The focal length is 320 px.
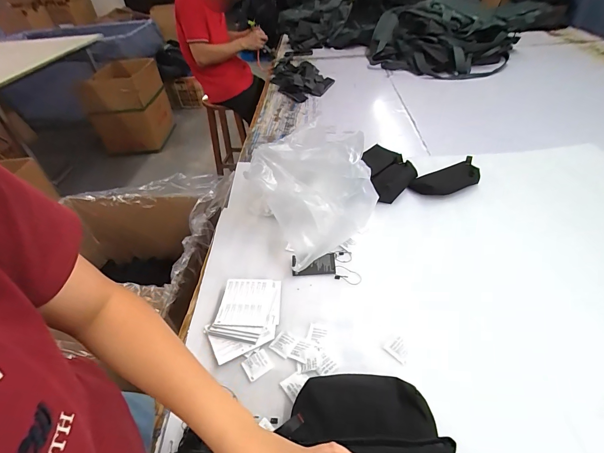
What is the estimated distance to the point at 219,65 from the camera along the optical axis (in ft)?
5.72

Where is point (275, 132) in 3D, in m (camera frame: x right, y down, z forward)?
(-0.099, -0.354, 1.218)

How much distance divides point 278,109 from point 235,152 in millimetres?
1046

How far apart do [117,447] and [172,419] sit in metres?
0.15

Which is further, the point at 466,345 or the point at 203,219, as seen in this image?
the point at 203,219

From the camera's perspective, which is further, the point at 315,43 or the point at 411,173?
the point at 315,43

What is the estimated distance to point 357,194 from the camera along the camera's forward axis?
66.0 cm

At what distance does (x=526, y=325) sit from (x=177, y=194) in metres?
1.10

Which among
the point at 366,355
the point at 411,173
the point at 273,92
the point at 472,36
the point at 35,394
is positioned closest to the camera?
the point at 35,394

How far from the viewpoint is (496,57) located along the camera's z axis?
180.7 centimetres

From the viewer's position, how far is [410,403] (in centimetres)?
45.0

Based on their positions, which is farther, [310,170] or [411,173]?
[411,173]

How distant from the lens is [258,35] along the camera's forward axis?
1.76 m

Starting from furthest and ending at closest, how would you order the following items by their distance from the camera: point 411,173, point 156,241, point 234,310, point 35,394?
point 156,241 → point 411,173 → point 234,310 → point 35,394

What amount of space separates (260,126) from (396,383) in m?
1.05

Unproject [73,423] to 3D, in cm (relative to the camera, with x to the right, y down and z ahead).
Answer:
(-17.4, 15.0, 24.7)

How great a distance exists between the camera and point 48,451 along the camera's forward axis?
0.22 meters

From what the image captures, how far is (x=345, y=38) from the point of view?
2314 mm

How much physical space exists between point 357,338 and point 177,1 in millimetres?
1756

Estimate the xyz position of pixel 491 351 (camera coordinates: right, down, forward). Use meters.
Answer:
(0.412, 0.272, 0.708)

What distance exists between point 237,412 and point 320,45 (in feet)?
8.18

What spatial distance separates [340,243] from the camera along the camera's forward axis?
0.69 m

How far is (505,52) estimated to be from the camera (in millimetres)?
1785
